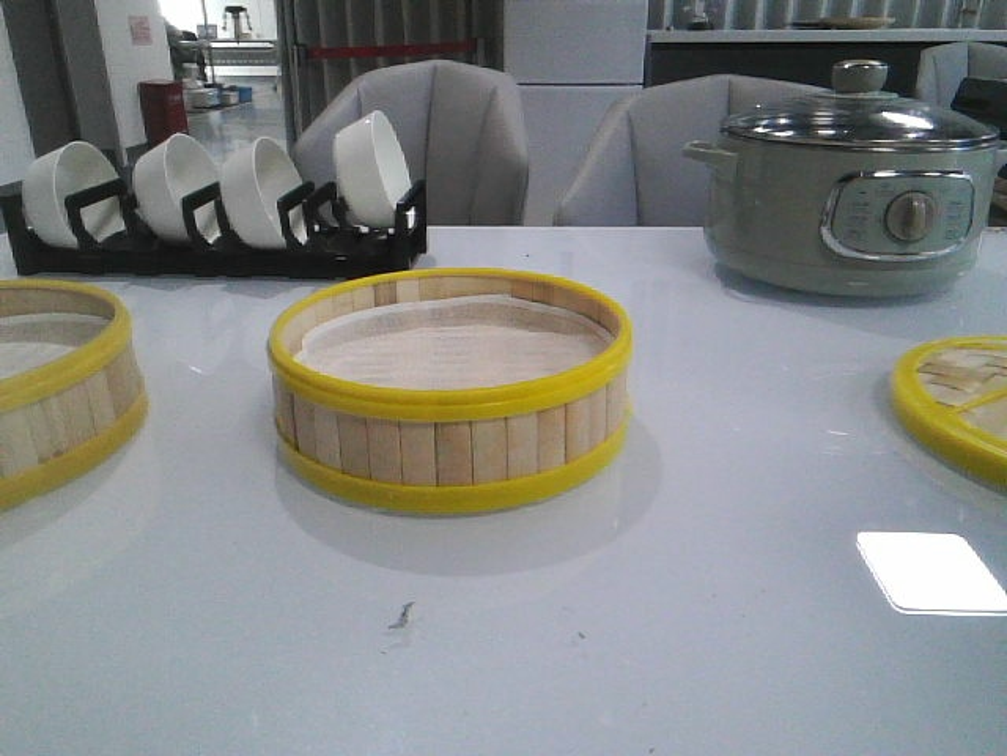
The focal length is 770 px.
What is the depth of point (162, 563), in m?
0.371
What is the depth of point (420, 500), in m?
0.395
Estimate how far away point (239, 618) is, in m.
0.339
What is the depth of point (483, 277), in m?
0.573
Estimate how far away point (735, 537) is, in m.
0.389
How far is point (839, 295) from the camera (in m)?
0.678
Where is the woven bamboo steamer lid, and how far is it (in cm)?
(941, 424), 44.9 cm
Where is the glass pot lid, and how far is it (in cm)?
(859, 109), 69.8 cm
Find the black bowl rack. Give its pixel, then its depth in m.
(103, 237), 0.854 m
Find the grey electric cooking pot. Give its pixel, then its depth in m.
(853, 222), 0.636 m
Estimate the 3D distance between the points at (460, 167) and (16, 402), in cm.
122.7
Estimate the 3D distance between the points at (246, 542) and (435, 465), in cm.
10.2
